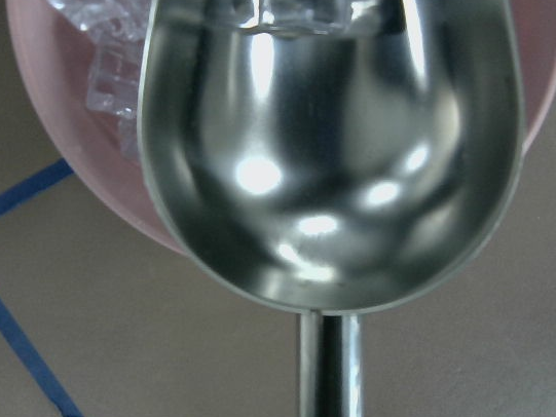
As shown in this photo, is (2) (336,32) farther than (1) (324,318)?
Yes

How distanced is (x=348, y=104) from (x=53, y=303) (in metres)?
0.204

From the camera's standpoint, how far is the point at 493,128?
0.141 m

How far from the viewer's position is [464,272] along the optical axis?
0.927 ft

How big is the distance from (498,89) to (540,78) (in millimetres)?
51

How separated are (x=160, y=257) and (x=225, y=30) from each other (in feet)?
0.502

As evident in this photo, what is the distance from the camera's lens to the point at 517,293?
289mm

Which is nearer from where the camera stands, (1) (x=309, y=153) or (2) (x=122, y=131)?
(1) (x=309, y=153)

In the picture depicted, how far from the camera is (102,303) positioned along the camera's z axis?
0.872ft

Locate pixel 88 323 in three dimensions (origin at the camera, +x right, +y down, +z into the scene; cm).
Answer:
(-10.5, 6.3, 26.7)

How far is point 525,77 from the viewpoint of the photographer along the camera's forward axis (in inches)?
7.17

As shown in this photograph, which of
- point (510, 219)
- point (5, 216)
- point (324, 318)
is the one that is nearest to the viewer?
point (324, 318)

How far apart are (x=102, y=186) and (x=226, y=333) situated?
0.137 m

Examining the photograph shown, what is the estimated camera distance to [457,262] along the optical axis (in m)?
0.133

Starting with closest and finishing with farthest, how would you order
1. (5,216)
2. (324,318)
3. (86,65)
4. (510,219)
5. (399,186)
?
(324,318) → (399,186) → (86,65) → (5,216) → (510,219)

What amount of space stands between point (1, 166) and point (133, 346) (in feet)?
0.393

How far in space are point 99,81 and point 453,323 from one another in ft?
0.771

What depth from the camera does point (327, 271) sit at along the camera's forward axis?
0.133 metres

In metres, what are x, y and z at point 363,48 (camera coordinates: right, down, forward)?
(0.027, -0.051, 0.151)

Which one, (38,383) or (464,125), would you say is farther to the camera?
(38,383)

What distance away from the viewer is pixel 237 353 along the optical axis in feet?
0.909

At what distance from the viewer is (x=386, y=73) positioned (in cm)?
15.0

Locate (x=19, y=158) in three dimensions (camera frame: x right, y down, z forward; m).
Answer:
(-0.136, -0.026, 0.252)
